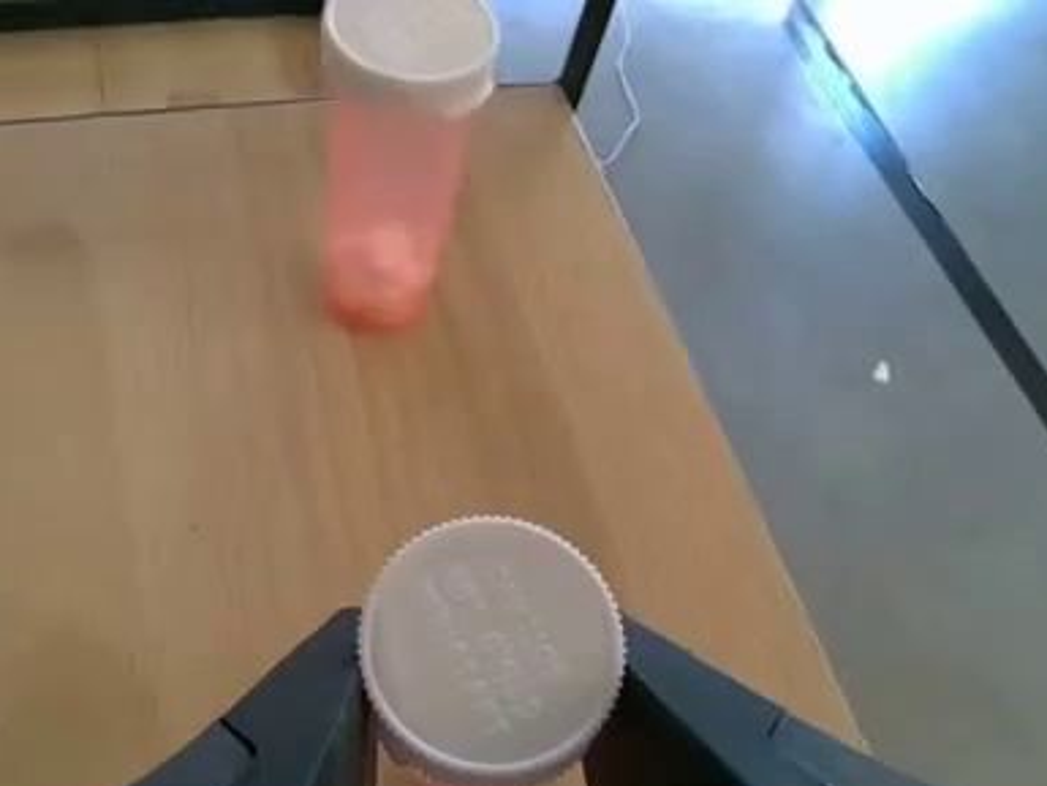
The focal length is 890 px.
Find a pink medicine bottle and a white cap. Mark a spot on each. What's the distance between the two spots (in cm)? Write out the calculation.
Pink medicine bottle: pixel (412, 50), depth ≈ 12.8 cm
White cap: pixel (488, 621), depth ≈ 8.5 cm
Offset across the image ≈ 7.7 cm
Depth offset = 12.8 - 8.5 = 4.3 cm
Total distance = √(offset across the image² + depth offset²) = √(7.7² + 4.3²) = 8.8 cm
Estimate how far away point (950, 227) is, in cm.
164.5
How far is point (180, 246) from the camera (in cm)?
18.1
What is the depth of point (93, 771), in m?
0.133
